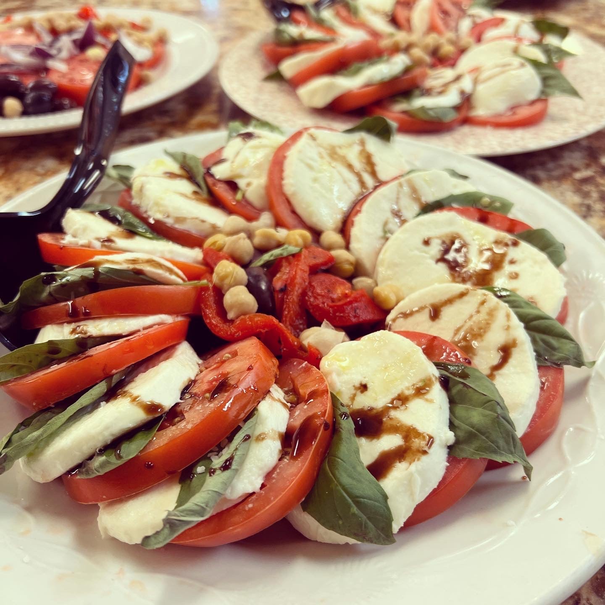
depth at the red tomato slice located at 190,423: 0.23 m
depth at the black olive located at 261,289: 0.28 m
depth at the white mozzarella round located at 466,261: 0.29 m
depth at the mozzarella slice located at 401,410: 0.24 m
depth at the fresh basil leaf located at 348,489: 0.22 m
